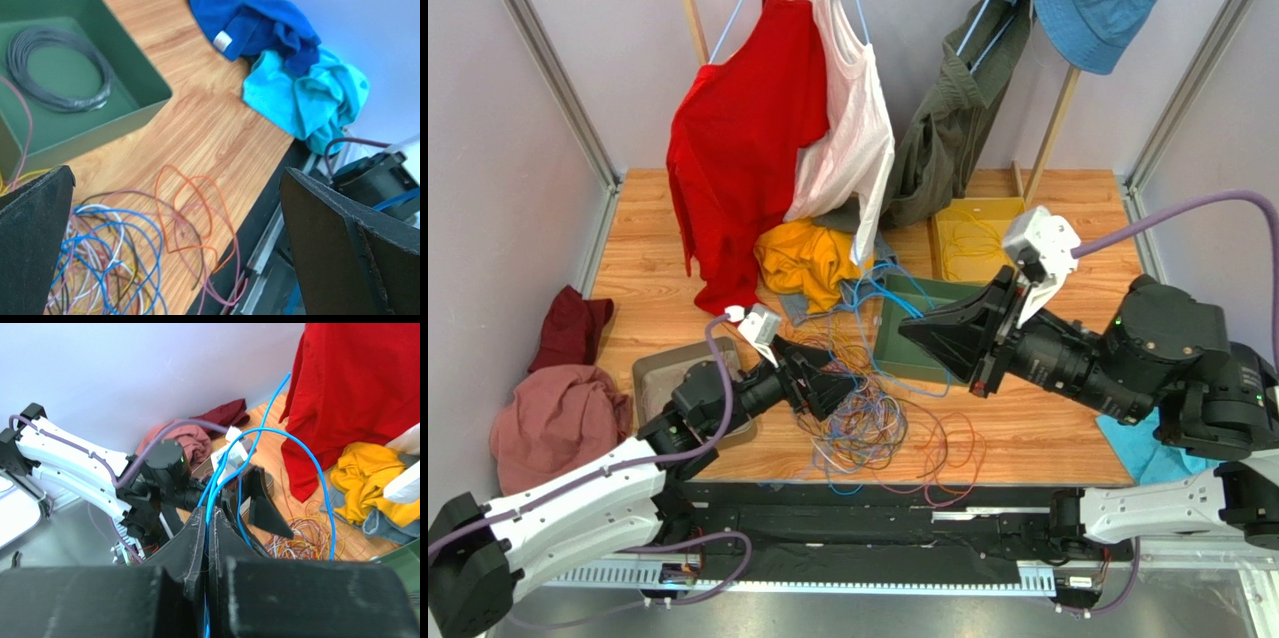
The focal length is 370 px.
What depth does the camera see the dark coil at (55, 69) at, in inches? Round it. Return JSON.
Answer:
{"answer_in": 17}
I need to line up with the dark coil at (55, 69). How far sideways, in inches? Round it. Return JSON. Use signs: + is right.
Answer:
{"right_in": -5}
